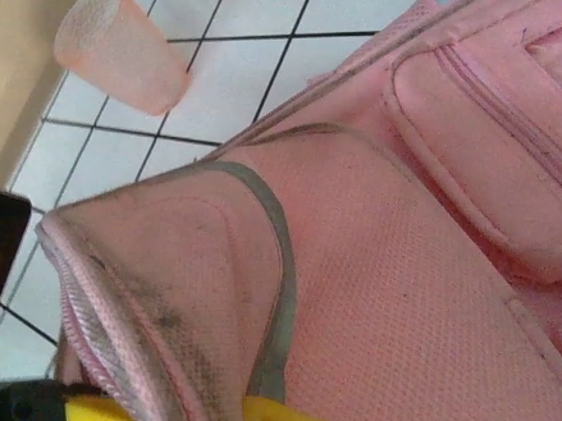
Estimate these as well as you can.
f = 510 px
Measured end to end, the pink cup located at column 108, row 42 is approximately 11.1 cm.
